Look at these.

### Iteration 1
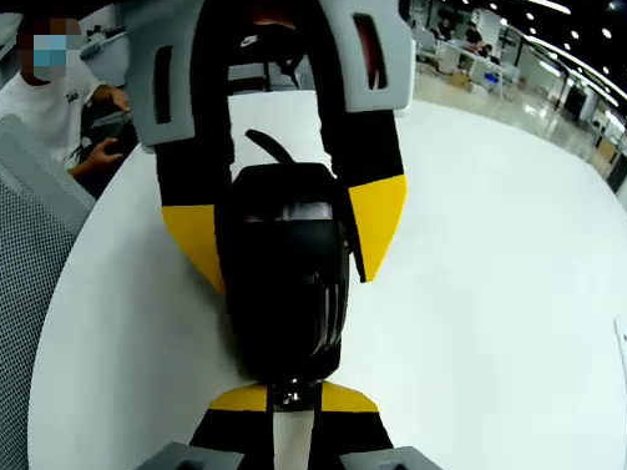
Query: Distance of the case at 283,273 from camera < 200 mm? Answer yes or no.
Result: Yes
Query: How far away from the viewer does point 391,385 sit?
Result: About 121 mm
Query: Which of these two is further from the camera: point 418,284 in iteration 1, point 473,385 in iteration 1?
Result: Point 418,284 in iteration 1
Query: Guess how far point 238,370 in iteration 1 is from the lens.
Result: About 122 mm

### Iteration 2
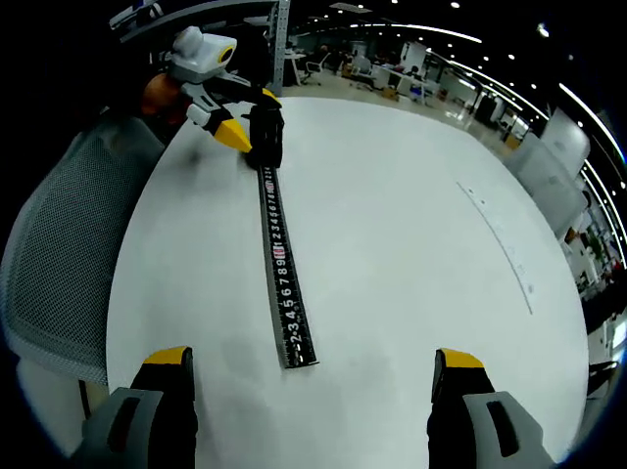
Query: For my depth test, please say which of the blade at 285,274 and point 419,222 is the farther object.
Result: Point 419,222
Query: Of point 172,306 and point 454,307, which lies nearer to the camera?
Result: Point 172,306
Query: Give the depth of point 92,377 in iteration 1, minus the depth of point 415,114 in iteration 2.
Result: -496 mm
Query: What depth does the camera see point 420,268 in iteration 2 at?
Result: About 212 mm
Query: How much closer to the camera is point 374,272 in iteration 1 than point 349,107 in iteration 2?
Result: 384 mm
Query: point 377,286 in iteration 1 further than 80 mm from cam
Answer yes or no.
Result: Yes
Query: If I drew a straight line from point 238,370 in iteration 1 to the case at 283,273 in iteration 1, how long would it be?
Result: About 76 mm
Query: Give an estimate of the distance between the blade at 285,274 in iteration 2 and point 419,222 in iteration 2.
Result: About 192 mm
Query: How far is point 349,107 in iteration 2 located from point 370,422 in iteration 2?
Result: About 661 mm
